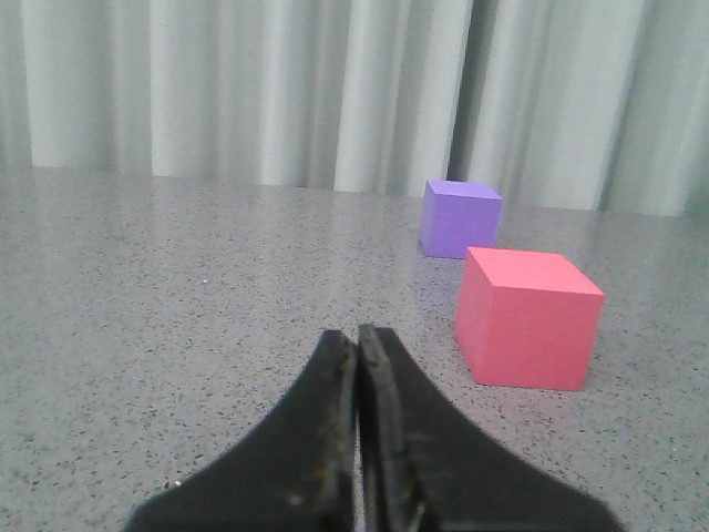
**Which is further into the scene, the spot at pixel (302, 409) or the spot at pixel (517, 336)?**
The spot at pixel (517, 336) lies farther out.

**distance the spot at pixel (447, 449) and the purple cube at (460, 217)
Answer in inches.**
Looks like 16.7 inches.

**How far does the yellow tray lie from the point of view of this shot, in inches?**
I can't find the yellow tray in this picture.

